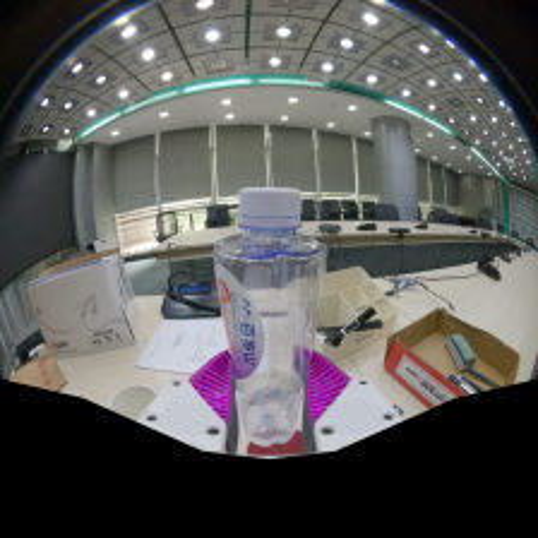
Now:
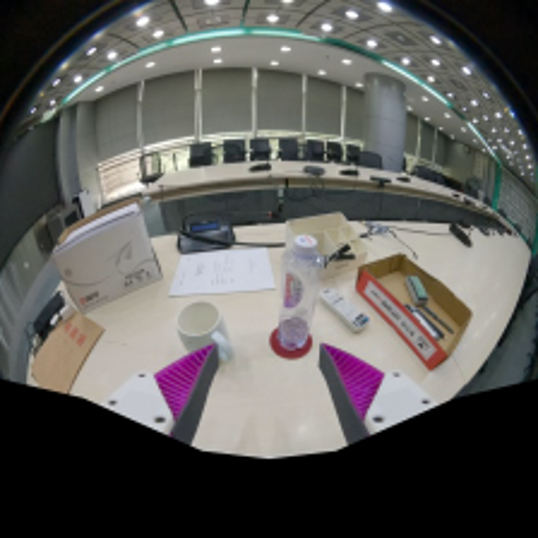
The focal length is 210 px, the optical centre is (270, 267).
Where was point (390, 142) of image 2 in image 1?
[403, 191]
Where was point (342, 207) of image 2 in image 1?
[361, 263]
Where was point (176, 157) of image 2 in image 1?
[193, 218]
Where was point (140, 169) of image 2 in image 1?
[157, 227]
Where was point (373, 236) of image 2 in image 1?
[401, 292]
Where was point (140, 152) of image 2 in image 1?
[157, 210]
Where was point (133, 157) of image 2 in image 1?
[150, 214]
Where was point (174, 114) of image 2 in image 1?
[190, 172]
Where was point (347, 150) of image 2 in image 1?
[362, 207]
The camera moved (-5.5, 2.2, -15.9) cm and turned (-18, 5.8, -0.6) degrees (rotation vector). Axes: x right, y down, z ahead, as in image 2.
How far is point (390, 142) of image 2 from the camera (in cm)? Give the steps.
In image 1: (403, 191)
Lens distortion: too large to triangulate
Estimated depth ≈ 329.1 cm
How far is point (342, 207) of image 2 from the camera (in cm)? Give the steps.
In image 1: (361, 263)
Lens distortion: too large to triangulate
Estimated depth ≈ 232.0 cm
